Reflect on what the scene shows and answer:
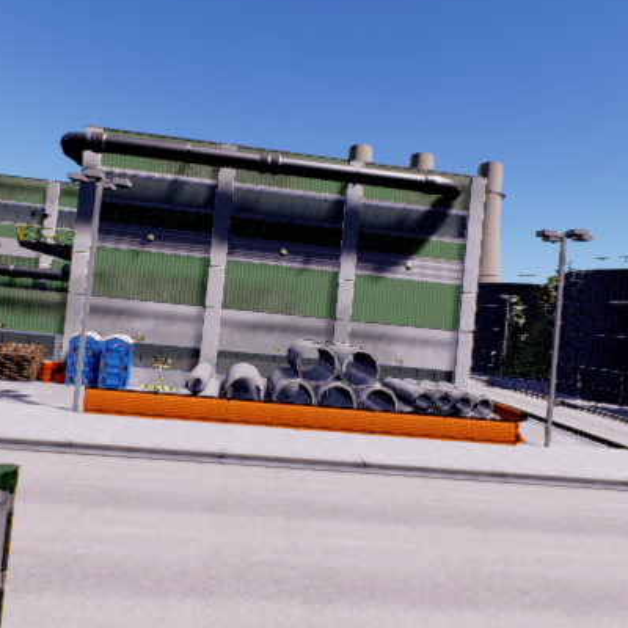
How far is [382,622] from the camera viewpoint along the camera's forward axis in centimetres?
880

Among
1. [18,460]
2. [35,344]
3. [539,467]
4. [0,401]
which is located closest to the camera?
[18,460]

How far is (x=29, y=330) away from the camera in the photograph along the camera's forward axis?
28.8m

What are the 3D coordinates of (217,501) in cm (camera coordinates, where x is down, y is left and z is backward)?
(497, 260, -1335)

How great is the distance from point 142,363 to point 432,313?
1832 cm

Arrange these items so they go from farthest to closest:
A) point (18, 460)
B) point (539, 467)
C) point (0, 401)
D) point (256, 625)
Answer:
1. point (0, 401)
2. point (539, 467)
3. point (18, 460)
4. point (256, 625)

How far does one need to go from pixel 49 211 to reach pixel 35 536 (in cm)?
4028

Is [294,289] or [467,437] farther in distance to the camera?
[294,289]

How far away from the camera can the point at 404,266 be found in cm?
3213

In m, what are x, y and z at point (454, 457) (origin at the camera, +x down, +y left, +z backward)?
(5.54, -5.39, -19.89)

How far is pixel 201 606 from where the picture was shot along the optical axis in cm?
859

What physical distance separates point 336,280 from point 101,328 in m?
14.6

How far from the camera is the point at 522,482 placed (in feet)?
59.7

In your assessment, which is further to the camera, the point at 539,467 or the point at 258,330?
the point at 258,330

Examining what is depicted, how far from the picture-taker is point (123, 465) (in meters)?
15.4

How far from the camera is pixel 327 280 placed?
103ft

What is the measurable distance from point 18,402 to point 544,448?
2371cm

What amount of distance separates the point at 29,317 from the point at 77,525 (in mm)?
21620

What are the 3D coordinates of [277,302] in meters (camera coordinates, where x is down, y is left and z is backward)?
(-0.77, 2.35, -30.94)

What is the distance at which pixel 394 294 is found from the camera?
1262 inches

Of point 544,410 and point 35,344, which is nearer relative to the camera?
point 35,344

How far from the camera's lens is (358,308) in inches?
1248

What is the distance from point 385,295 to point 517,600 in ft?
75.0
